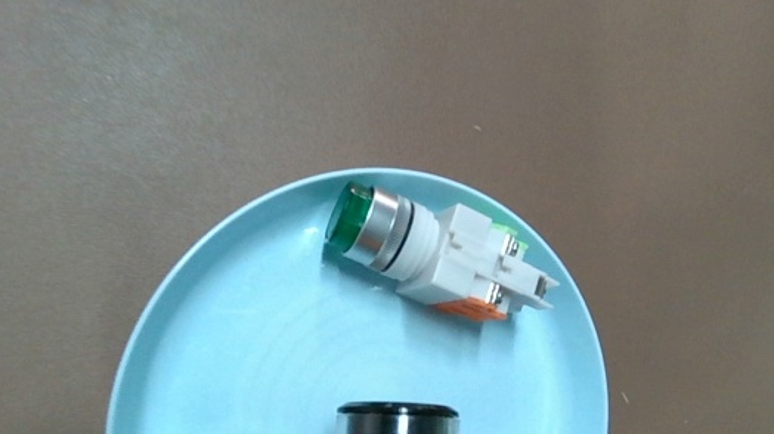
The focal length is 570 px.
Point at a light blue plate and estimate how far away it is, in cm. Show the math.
Location: (268, 332)
Endpoints: (116, 381), (601, 363)
Span in the image = sqrt((601 - 116)^2 + (381 - 363)^2) = 485 px
Actual span ≈ 17.8 cm
Distance from the camera = focal length * actual span / span in the image = 570 * 17.8 / 485 = 20.9 cm
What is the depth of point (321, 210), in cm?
20.6
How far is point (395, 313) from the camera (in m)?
0.221
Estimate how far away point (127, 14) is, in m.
0.189
